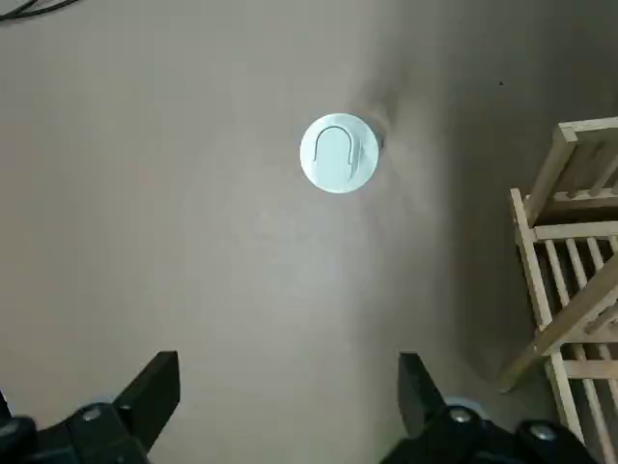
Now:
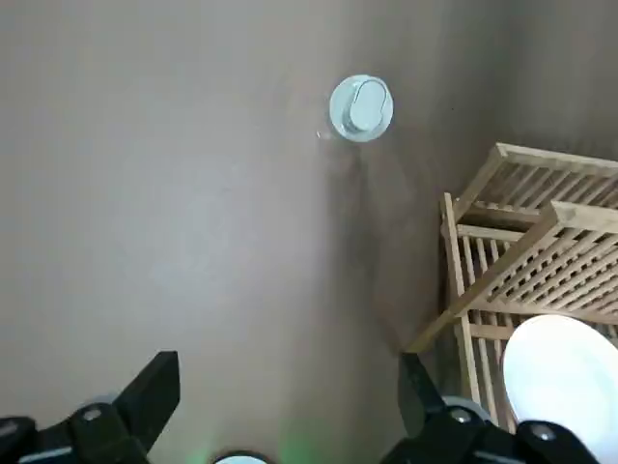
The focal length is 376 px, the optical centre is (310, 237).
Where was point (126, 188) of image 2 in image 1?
[173, 252]
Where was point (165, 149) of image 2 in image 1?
[197, 209]
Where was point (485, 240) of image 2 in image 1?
[578, 240]
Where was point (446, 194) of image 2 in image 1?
[514, 191]
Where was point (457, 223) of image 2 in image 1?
[533, 226]
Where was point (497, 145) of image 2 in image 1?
[560, 127]
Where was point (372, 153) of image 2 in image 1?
[408, 162]
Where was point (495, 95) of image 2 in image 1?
[560, 47]
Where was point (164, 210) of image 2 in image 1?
[211, 267]
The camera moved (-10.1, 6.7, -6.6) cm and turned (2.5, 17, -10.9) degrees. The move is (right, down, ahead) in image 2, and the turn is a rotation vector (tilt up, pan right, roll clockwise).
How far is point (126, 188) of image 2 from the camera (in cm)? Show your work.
In image 1: (173, 252)
Lens distortion: small
With the camera's turn undone = (173, 252) rotated by (-2.5, -17, 10.9) degrees = (25, 230)
Parallax in x = 25 − 126 = -101 px
Pixels from centre = 25 − 310 = -285 px
Depth = (focal length × move right − pixels from centre × move ahead) ÷ parallax = (376 × (-10.1) − (-285) × (-6.6)) ÷ (-101) = (-3797.6 − 1881) ÷ (-101) = -5678.6 ÷ (-101) = 56.2 cm
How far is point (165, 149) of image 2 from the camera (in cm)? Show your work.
In image 1: (197, 209)
Lens distortion: small
With the camera's turn undone = (197, 209) rotated by (-2.5, -17, 10.9) degrees = (68, 187)
Parallax in x = 68 − 165 = -97 px
Pixels from centre = 68 − 310 = -242 px
Depth = (focal length × move right − pixels from centre × move ahead) ÷ parallax = (376 × (-10.1) − (-242) × (-6.6)) ÷ (-97) = (-3797.6 − 1597.2) ÷ (-97) = -5394.8 ÷ (-97) = 55.6 cm
